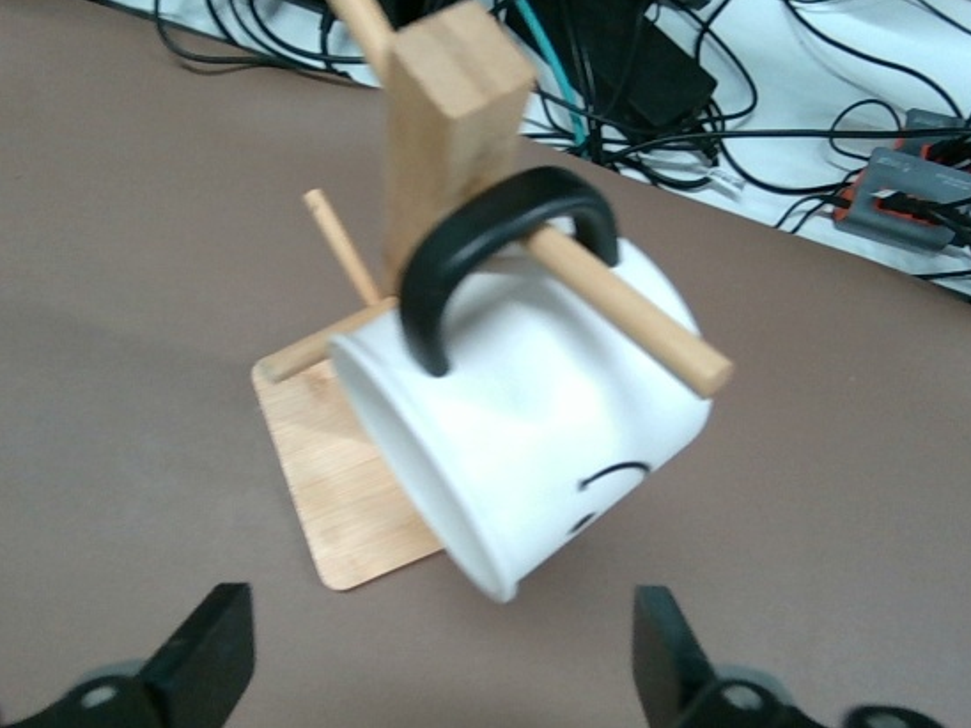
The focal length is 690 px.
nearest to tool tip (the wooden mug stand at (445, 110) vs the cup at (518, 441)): cup
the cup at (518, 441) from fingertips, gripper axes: right by 0.019 m, up by 0.040 m, forward by 0.024 m
